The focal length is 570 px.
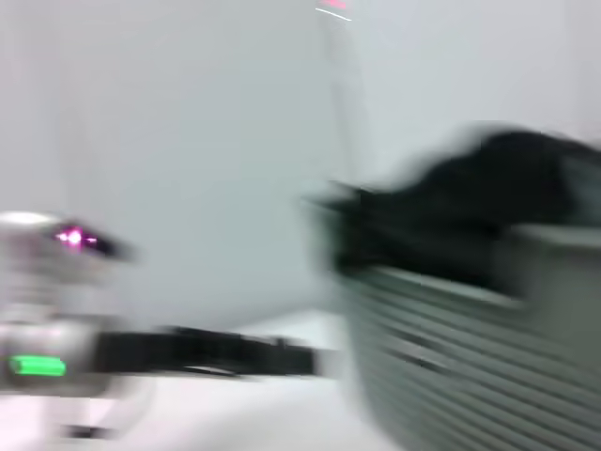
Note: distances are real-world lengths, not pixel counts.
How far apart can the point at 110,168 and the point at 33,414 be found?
1.031ft

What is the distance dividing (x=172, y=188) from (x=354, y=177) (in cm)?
25.1

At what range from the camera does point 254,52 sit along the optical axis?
782 millimetres

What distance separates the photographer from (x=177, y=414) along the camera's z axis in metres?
0.539

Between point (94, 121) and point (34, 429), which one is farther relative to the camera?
point (94, 121)

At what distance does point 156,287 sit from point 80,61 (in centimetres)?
30.6

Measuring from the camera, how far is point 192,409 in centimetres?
54.7

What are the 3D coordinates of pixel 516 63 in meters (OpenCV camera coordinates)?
(0.267, -0.208, 0.729)

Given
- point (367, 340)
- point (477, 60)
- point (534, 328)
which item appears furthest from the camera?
point (477, 60)

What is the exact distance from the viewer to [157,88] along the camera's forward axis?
747 mm

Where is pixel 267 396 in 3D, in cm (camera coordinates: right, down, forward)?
(-3.9, 16.6, 56.1)

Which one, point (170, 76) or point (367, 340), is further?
point (170, 76)

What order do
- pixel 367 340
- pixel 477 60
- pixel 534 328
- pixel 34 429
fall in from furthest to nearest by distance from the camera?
pixel 477 60
pixel 34 429
pixel 367 340
pixel 534 328

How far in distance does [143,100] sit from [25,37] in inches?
5.91

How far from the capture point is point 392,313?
357 millimetres

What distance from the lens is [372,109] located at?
75.7cm

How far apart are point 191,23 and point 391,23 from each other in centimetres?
26.0

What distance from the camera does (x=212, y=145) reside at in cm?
78.1

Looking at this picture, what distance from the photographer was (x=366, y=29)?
0.741 m

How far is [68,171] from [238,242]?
0.241 metres

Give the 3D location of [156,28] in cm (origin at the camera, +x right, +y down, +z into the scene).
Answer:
(-19.3, -25.5, 73.7)

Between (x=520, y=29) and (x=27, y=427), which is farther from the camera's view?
(x=520, y=29)

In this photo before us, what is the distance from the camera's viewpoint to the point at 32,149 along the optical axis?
0.711m
